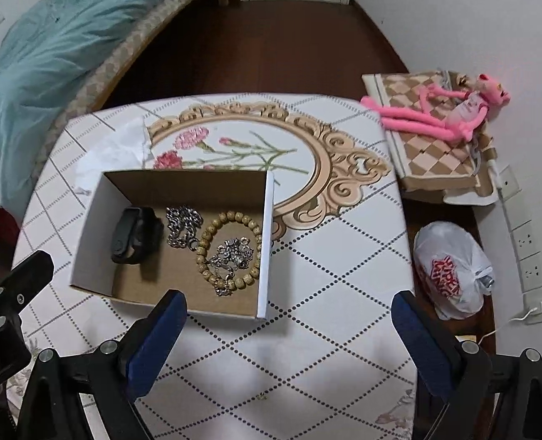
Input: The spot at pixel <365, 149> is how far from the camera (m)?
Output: 0.301m
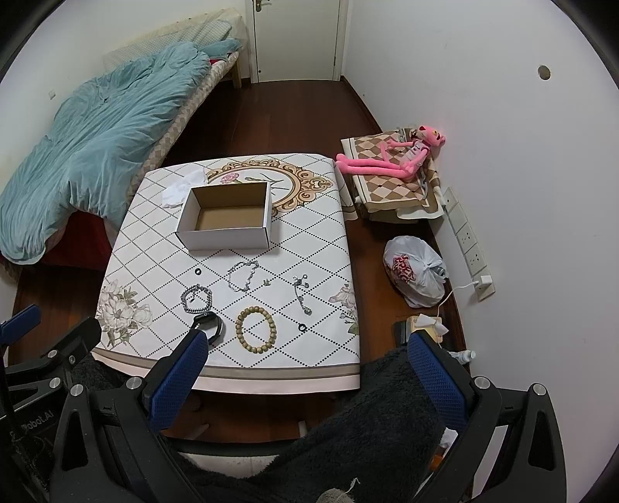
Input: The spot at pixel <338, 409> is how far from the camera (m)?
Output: 0.323m
